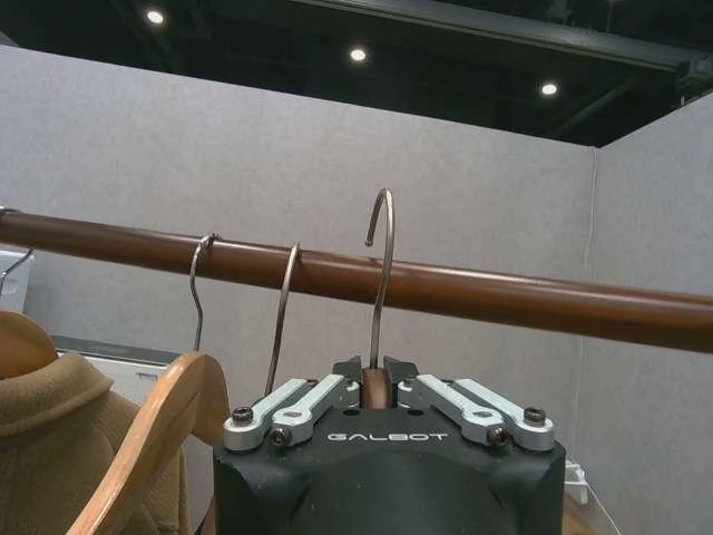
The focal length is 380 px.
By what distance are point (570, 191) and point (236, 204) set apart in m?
0.968

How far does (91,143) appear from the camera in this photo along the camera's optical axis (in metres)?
1.119

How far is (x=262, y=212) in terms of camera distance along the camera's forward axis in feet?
3.773

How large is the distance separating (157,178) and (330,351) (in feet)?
2.400

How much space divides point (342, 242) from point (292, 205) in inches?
7.35

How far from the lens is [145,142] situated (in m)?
1.129

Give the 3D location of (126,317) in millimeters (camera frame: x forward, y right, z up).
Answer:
(1126, -668, -149)

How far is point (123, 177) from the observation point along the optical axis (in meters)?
1.133

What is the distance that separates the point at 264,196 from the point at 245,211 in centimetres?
7.1

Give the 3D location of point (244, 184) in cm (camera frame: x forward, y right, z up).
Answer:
(115.1, -32.6, 24.5)

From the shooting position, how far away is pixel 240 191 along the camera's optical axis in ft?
3.775

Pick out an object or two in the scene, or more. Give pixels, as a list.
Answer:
- metal hanger hook [389,240]
- crossbar [502,291]

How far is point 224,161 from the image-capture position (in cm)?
115.0

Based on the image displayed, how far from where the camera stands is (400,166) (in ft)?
3.779

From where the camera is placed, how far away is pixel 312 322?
1.198 m
